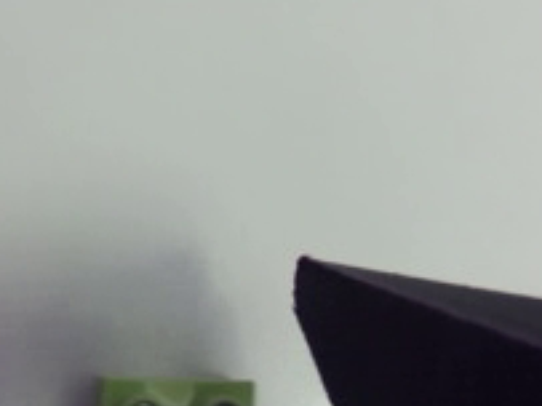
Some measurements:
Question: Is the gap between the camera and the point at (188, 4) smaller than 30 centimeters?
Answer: yes

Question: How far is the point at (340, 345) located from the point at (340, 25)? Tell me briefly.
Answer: That's roughly 10.8 centimeters.

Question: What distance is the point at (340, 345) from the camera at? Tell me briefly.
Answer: Its depth is about 10.3 centimeters.

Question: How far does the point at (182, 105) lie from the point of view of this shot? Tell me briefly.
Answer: It's 15.5 centimeters away.

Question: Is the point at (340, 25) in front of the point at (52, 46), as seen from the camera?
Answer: no

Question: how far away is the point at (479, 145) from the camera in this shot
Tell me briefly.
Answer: 18.2 centimeters from the camera.

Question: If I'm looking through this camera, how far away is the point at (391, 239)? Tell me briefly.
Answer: 16.3 centimeters or so.

